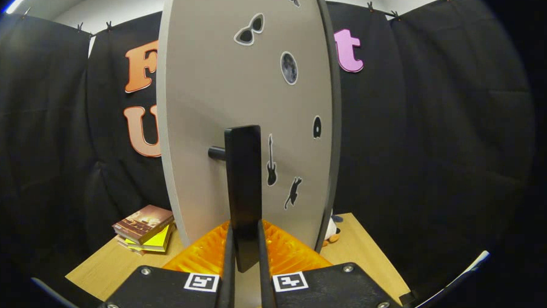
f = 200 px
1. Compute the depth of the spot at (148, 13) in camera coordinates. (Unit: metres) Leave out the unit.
0.682
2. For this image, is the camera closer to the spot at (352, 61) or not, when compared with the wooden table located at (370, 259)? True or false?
False
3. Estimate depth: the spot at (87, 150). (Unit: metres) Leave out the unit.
0.693
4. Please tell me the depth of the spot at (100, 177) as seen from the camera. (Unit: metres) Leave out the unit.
0.752
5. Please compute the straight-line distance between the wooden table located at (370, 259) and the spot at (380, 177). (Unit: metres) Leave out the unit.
0.530
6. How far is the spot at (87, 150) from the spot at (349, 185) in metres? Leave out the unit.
1.382
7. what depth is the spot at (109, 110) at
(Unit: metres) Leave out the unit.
0.739
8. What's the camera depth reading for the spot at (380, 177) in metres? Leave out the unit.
0.948
